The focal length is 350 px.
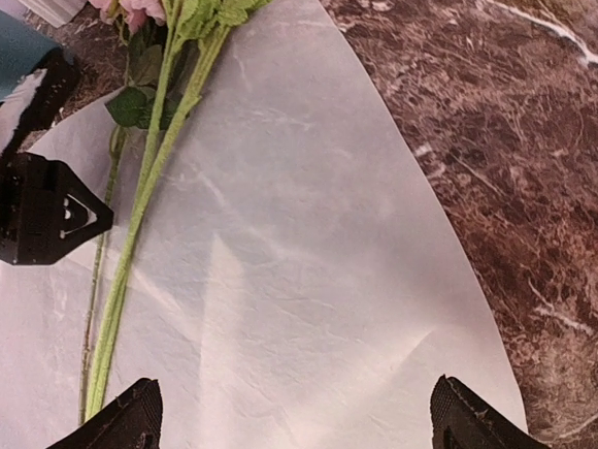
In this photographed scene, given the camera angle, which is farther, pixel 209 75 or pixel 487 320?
pixel 209 75

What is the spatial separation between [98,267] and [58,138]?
0.538 ft

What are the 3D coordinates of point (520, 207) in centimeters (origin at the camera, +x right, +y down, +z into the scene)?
(13.6, -1.0, 18.8)

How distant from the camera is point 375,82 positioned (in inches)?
8.92

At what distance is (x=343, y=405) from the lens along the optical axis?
0.189 meters

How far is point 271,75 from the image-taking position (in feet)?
0.817

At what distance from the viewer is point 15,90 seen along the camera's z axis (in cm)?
18.1

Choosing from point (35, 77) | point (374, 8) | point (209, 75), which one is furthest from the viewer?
point (209, 75)

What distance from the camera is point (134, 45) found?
0.255 meters

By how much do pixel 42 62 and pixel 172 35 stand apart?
0.104 m

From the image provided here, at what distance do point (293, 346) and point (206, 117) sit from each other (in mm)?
178

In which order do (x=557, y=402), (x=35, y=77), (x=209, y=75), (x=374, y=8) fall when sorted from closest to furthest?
(x=557, y=402) → (x=35, y=77) → (x=374, y=8) → (x=209, y=75)

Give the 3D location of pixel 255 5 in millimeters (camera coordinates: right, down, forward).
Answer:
(-37, -187, 261)

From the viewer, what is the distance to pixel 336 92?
0.233m

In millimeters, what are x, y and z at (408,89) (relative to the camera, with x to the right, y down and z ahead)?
(74, -91, 220)

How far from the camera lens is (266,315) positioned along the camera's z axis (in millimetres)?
215

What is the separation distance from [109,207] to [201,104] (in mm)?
109

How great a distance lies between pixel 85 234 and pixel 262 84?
0.172 meters

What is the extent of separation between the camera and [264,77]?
25.1cm

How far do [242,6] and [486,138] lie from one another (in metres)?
0.207

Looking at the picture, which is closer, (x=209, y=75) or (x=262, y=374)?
(x=262, y=374)

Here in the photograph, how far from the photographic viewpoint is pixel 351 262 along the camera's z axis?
207mm

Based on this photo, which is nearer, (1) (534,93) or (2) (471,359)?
(2) (471,359)
